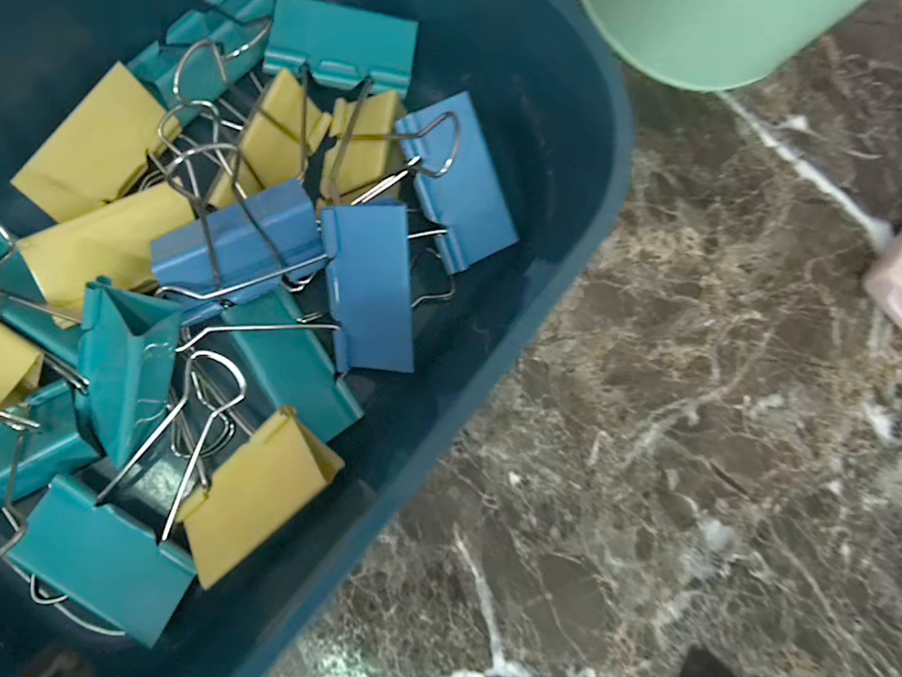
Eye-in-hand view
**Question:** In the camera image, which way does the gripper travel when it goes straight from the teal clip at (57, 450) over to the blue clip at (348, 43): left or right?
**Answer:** right

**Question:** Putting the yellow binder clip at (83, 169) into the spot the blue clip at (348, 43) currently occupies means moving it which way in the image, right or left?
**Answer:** right

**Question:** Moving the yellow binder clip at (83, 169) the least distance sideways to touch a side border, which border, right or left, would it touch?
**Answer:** left

